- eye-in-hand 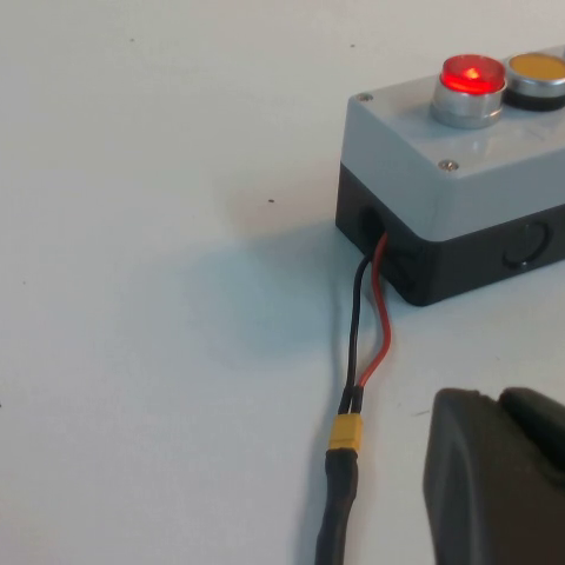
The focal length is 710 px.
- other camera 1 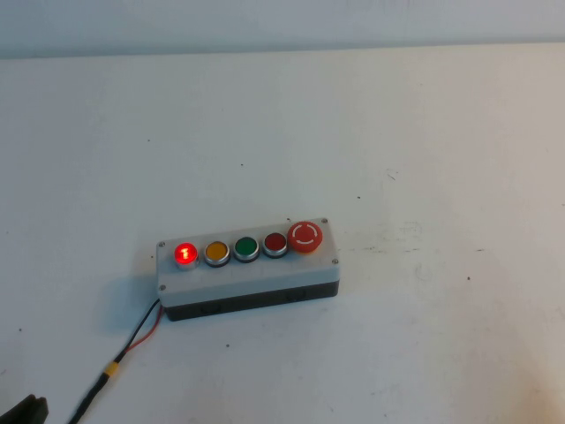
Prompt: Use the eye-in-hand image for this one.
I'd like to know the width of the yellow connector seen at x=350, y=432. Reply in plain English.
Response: I'd put it at 10 millimetres.

